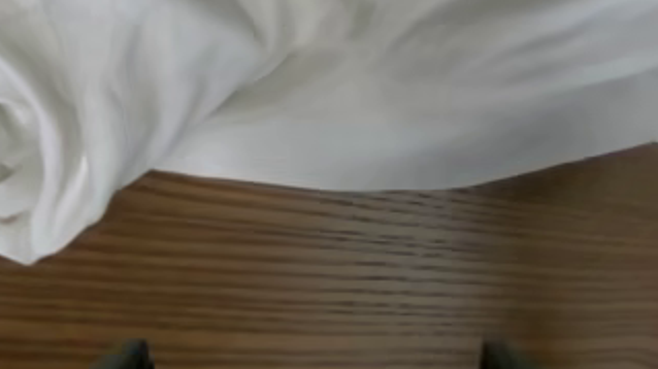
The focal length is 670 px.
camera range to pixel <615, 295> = 0.425 m.
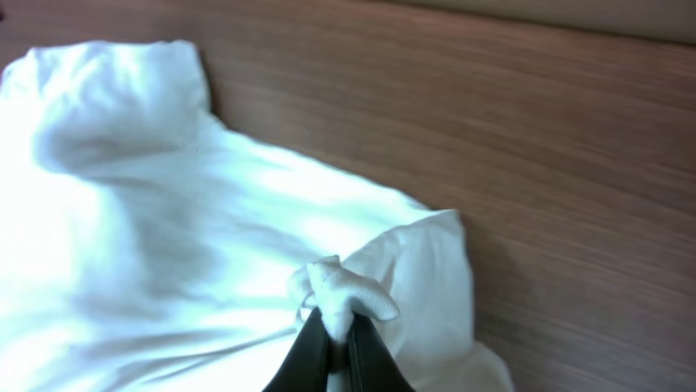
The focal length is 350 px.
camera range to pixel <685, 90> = 0.249 m.
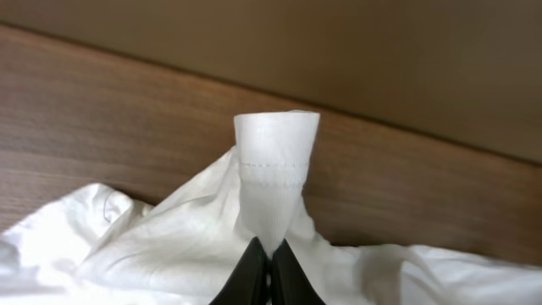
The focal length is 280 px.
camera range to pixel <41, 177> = 0.214 m.
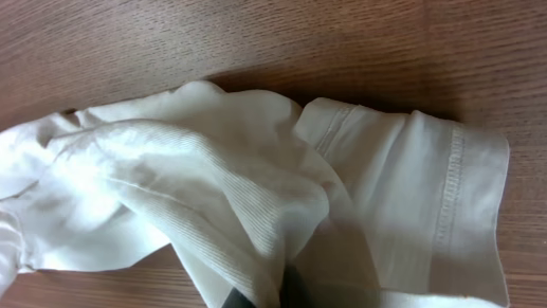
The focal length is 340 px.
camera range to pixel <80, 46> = 0.260 m.
